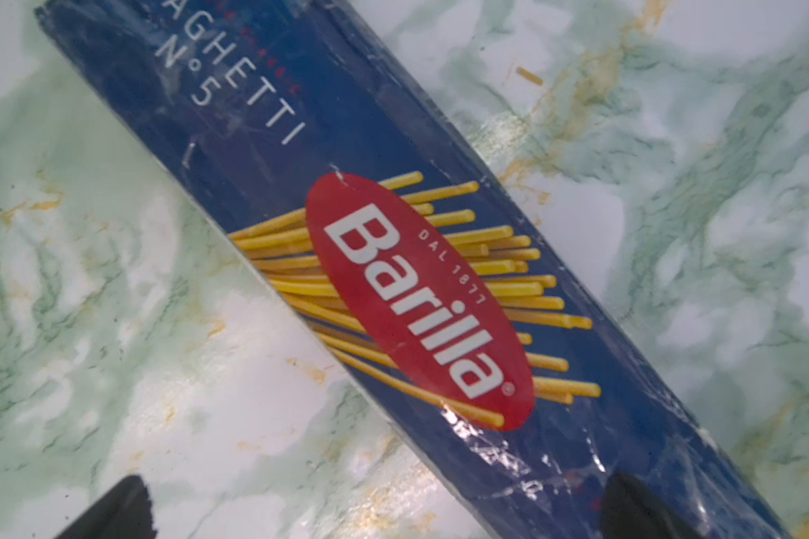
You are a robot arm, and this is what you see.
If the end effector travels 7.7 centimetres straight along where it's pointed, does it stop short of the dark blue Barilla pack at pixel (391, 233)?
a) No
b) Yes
a
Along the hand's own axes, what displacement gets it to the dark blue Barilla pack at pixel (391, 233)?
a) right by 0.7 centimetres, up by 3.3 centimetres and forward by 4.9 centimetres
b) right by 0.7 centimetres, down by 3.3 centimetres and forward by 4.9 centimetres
a
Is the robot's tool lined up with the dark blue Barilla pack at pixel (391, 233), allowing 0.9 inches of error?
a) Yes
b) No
b
